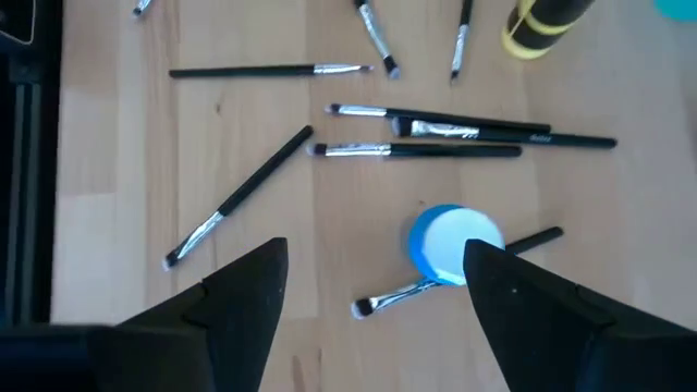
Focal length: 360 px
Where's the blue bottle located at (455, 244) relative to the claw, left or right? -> right
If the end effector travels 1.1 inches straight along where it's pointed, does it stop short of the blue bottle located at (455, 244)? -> no
